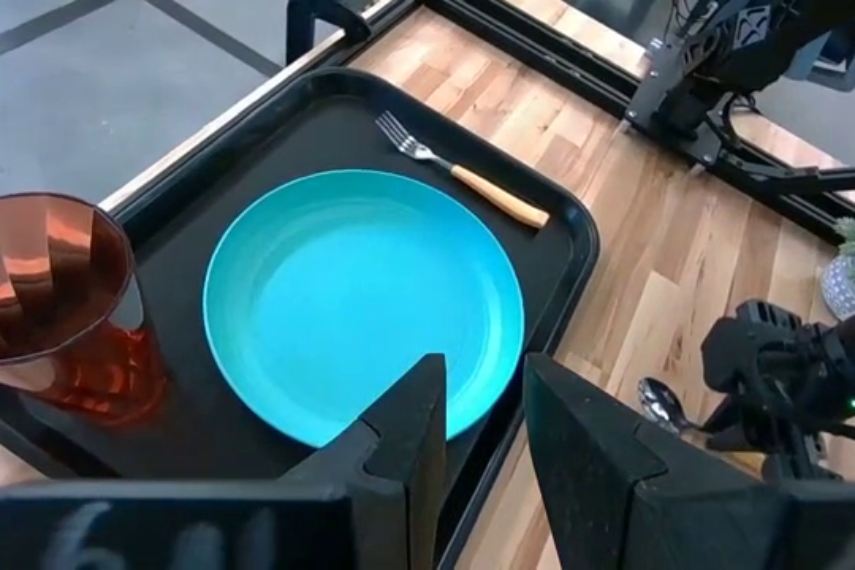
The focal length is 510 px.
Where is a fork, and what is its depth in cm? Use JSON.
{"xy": [414, 149], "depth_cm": 54.5}
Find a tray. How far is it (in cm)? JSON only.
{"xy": [307, 133], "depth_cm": 52.3}
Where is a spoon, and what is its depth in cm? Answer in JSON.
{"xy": [659, 401], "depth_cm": 45.6}
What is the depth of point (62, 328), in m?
0.297
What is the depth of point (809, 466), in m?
0.346
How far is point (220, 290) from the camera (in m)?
0.392
